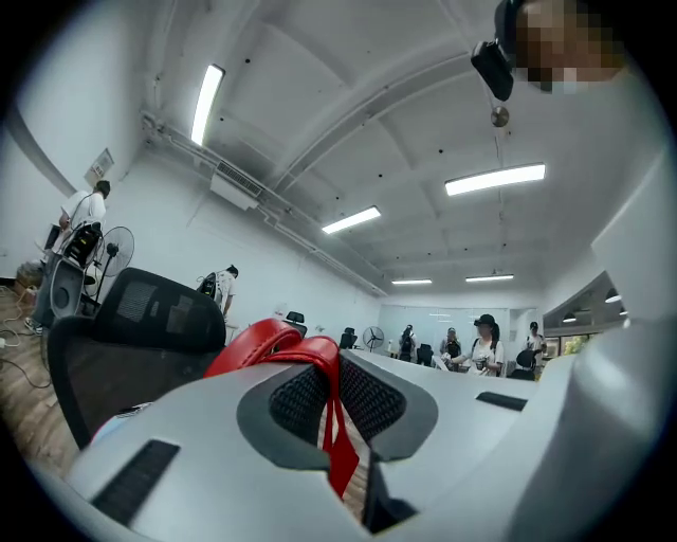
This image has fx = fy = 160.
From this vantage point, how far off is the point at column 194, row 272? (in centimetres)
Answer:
237 cm
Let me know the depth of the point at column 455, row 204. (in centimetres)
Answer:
259 cm
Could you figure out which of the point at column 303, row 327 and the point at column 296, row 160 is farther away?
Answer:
the point at column 303, row 327
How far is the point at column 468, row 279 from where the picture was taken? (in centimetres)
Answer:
354 cm
